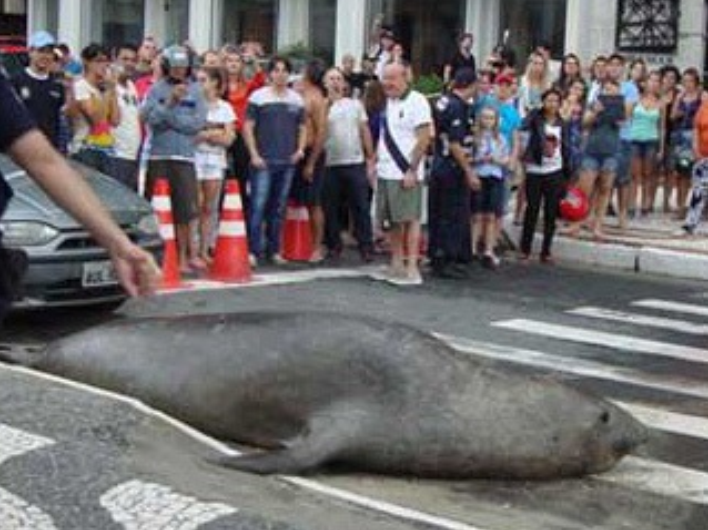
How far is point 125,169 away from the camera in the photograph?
13.4m

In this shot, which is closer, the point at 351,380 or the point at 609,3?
the point at 351,380

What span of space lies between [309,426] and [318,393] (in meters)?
0.24

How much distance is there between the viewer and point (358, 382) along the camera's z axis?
6967mm

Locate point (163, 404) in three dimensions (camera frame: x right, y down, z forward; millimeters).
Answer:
(-994, 729, 7551)

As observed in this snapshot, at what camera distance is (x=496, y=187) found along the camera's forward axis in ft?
46.3

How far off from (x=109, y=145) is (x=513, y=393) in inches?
276

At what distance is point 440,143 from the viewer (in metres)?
13.5

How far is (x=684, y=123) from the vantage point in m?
17.6

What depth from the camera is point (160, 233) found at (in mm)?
11129

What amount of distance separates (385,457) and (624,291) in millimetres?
7153

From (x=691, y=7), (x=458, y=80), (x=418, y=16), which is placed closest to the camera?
(x=458, y=80)

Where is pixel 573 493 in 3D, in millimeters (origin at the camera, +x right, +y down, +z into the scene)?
(1033, 1079, 6946)

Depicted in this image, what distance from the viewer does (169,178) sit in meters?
12.9

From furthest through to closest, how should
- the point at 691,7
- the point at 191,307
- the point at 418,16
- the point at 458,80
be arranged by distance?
the point at 418,16 > the point at 691,7 > the point at 458,80 > the point at 191,307

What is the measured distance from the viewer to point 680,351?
35.0ft

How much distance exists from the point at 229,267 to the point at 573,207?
4.63 meters

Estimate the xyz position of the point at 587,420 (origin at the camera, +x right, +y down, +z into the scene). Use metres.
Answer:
(1.13, 0.76, 7.16)

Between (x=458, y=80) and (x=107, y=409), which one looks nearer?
(x=107, y=409)

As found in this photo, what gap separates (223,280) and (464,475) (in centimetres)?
595

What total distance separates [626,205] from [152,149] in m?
7.00

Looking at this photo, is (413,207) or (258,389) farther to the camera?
(413,207)

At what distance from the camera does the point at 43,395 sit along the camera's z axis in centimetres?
715
